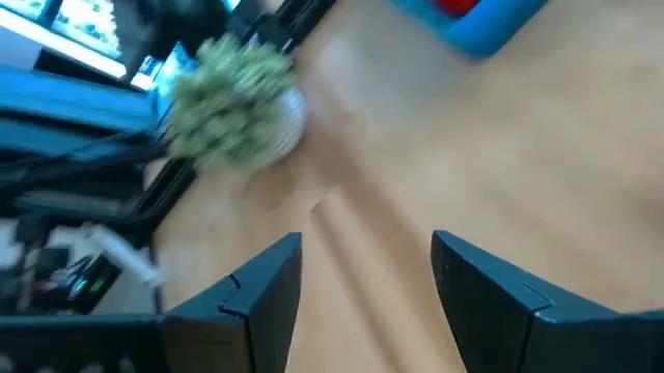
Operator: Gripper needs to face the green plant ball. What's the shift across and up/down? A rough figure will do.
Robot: 11 cm to the left / 2 cm up
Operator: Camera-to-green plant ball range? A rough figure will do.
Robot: 32 cm
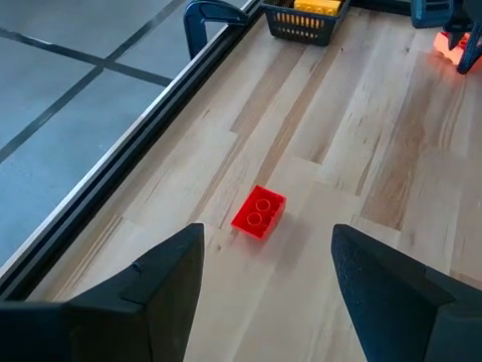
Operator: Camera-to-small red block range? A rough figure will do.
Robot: 29 cm
